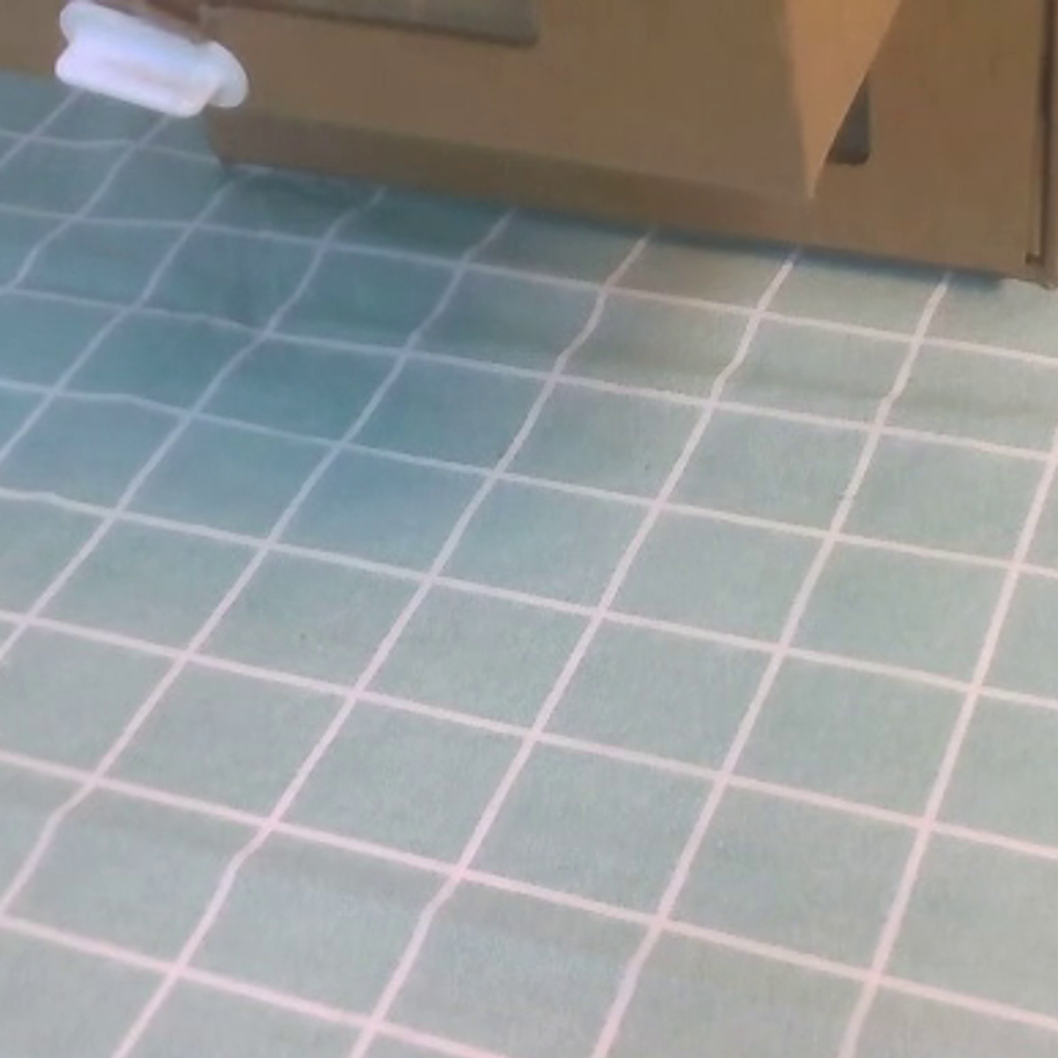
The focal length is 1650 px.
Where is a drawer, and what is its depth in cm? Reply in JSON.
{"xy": [728, 94], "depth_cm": 27.6}
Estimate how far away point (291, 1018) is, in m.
0.34
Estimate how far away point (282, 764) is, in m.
0.39
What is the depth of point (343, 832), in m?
0.37
